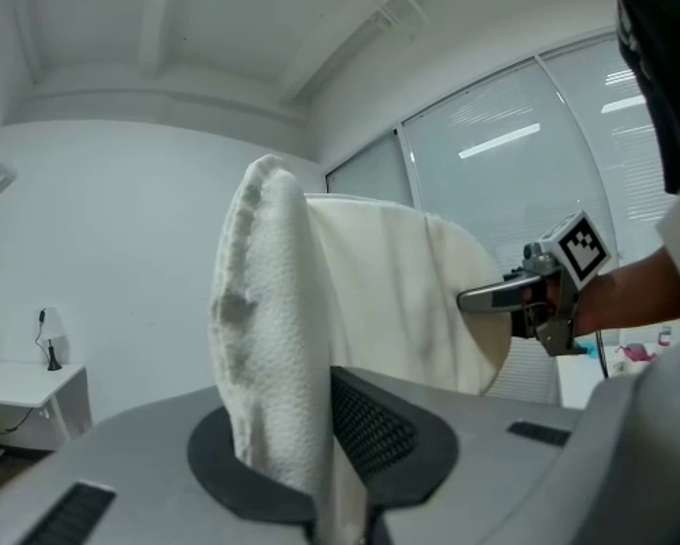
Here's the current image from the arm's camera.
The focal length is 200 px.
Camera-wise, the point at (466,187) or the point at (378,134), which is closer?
point at (466,187)
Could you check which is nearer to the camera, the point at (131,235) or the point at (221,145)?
point at (131,235)
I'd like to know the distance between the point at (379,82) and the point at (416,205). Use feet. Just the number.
4.5
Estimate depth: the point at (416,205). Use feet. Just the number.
4.7
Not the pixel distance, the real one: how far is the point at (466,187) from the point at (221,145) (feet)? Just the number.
6.5
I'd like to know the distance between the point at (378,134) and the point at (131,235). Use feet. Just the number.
7.0
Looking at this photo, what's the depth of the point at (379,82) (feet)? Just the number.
5.2
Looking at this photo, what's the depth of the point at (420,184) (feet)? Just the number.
4.7
